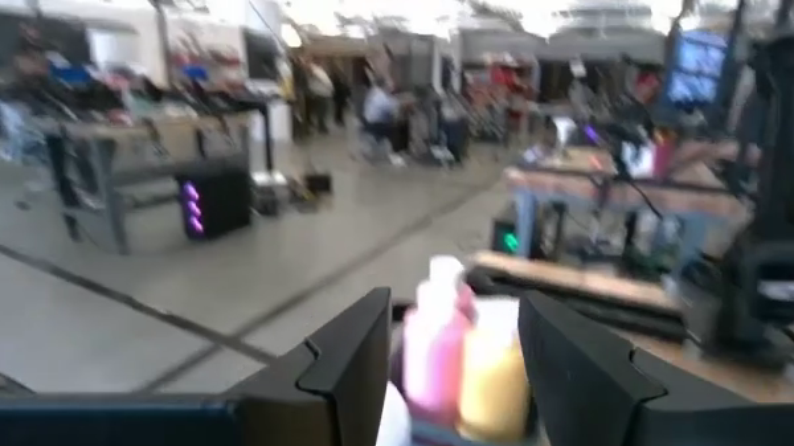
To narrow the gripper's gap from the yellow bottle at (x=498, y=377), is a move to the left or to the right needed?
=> right
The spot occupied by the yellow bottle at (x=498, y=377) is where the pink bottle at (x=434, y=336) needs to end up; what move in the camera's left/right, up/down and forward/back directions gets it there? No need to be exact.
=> right by 4 cm, down by 3 cm and back by 2 cm
